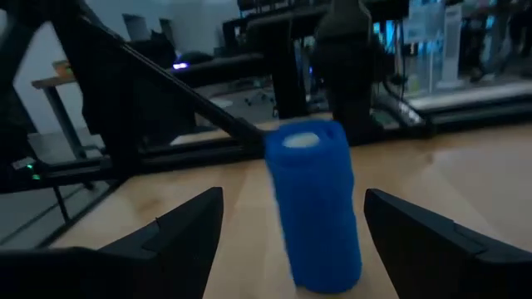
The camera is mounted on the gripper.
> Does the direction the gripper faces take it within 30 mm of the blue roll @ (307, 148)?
yep
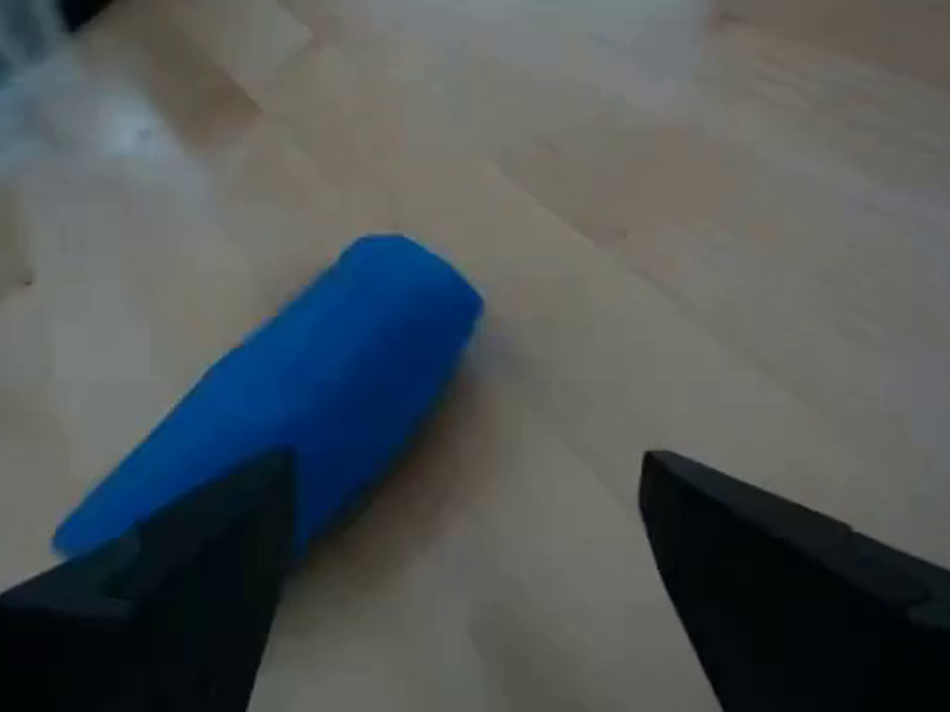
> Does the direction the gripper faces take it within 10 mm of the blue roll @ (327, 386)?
nope
